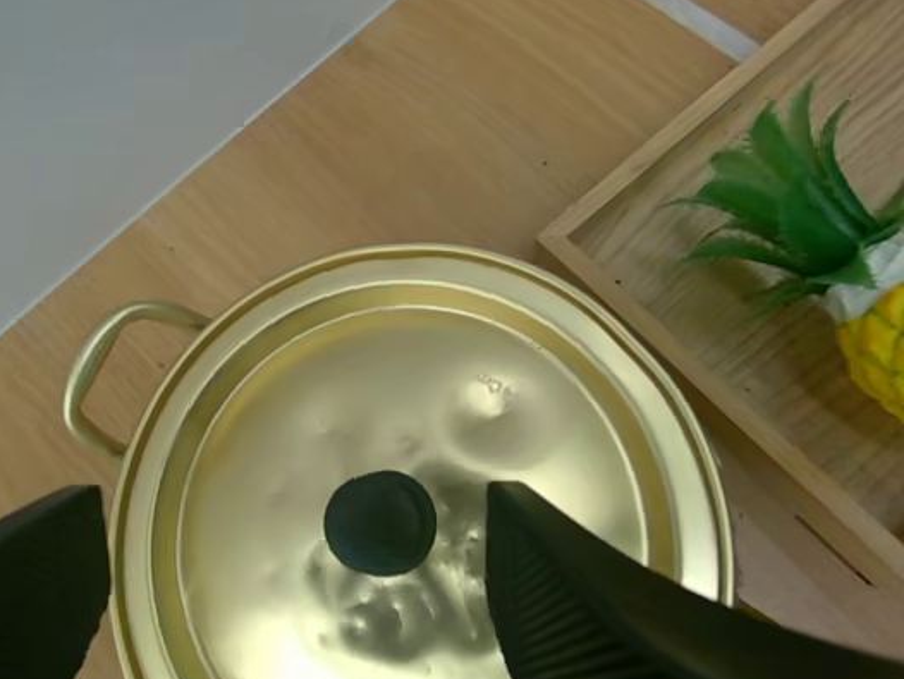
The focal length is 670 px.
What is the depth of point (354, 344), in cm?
20.4
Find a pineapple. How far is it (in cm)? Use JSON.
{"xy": [798, 222], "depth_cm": 19.5}
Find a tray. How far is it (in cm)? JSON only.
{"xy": [769, 382], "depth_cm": 23.3}
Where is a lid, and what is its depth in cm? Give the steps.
Location: (451, 368)
Edges: (119, 502), (722, 502)
Span in the image = 722 - 119 = 603 px
Physical span ≈ 16.7 cm
Depth = focal length * physical span / span in the image = 670 * 16.7 / 603 = 18.6 cm
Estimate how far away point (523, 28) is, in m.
0.306
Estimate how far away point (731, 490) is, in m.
0.234
